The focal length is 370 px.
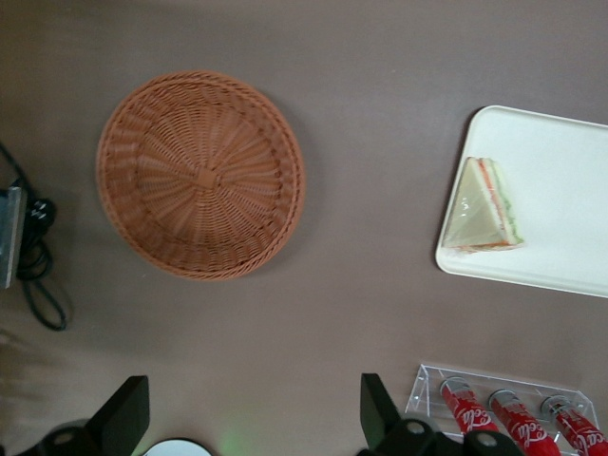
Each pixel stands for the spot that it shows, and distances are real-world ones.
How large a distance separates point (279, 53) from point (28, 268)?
51.4cm

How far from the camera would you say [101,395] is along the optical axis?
66.3 cm

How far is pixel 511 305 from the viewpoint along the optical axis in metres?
0.624

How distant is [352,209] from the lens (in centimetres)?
58.0

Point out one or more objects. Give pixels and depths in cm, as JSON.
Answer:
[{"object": "cream tray", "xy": [560, 190], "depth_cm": 57.5}, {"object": "round reddish-brown wicker basket", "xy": [200, 173], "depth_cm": 55.0}, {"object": "sandwich", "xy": [484, 207], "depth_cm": 51.2}]

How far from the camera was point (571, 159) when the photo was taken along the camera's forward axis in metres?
0.562

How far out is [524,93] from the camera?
21.19 inches

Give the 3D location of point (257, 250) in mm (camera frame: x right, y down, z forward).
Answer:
(-73, 26, 553)

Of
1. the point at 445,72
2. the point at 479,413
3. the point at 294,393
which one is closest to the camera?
the point at 445,72

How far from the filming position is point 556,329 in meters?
0.636

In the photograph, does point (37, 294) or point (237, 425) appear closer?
point (37, 294)

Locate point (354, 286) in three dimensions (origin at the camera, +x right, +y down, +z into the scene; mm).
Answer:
(80, 89, 613)

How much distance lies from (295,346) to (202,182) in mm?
317

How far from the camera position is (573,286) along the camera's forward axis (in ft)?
2.019

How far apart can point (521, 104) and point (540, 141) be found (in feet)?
0.207

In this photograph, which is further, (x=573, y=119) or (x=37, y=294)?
(x=37, y=294)

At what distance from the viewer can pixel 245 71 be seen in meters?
0.527

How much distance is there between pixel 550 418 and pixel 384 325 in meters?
0.360
